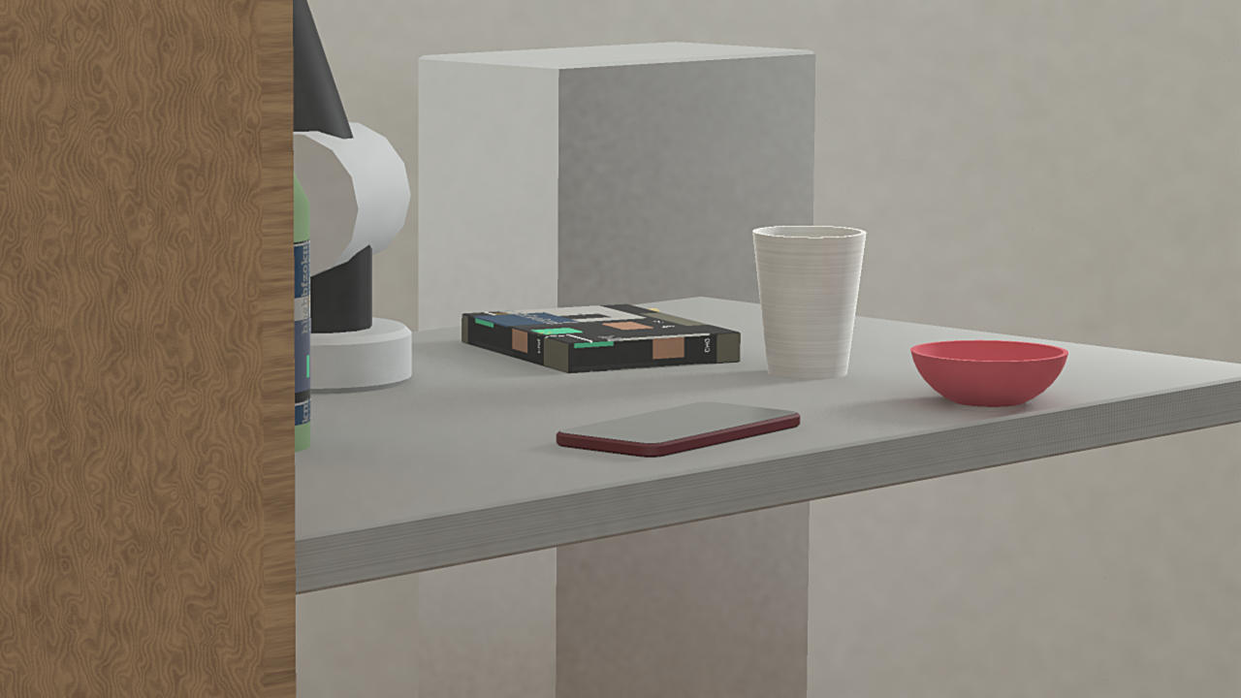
### Between the box at <600, 338> and the bowl at <989, 370>, how far is it? Answer in a sentence.
I'd say 0.29 metres.

### What's the minimum gripper opening that fits around the cup? Tell me briefly.
roughly 0.06 metres

